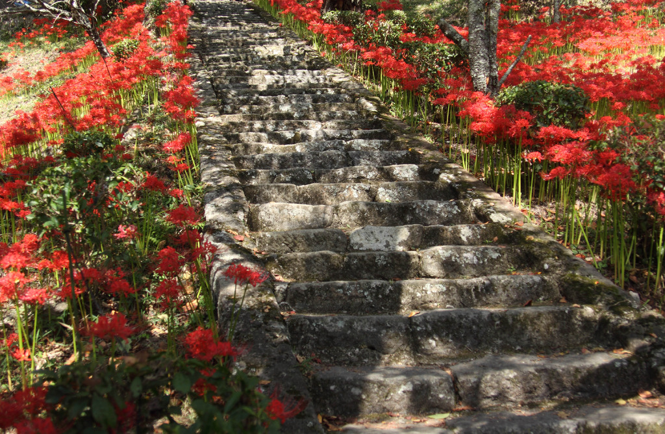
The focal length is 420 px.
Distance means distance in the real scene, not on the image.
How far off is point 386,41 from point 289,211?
4796mm

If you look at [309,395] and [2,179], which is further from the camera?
[2,179]

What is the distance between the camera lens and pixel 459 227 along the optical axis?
3605 mm

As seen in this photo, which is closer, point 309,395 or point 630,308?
point 309,395

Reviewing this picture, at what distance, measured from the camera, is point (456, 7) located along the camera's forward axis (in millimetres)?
13664

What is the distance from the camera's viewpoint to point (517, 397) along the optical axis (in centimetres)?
235

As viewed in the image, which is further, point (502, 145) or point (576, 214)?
point (502, 145)

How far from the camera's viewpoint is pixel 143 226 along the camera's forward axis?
333 cm

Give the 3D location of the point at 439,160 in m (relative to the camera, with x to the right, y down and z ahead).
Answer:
(1.19, -0.62, 4.67)

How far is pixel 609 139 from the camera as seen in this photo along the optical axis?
3449mm

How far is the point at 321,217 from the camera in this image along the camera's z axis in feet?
12.4

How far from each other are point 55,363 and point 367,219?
249 centimetres

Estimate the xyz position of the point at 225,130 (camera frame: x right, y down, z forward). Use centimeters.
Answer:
(-135, -109, 531)

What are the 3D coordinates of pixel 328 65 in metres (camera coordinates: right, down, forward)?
(-0.07, -2.85, 7.92)

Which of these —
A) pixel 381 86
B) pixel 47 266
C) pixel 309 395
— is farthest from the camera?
pixel 381 86

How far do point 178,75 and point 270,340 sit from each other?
5.30m

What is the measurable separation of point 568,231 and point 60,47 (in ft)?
44.8

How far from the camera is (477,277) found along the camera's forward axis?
3078 mm

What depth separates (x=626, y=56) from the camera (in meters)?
8.55

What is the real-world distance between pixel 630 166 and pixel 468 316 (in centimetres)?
171

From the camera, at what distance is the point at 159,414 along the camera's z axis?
1.57m

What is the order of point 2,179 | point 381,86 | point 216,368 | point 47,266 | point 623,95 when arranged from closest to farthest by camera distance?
point 216,368
point 47,266
point 2,179
point 623,95
point 381,86

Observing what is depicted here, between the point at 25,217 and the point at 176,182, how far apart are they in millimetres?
1588
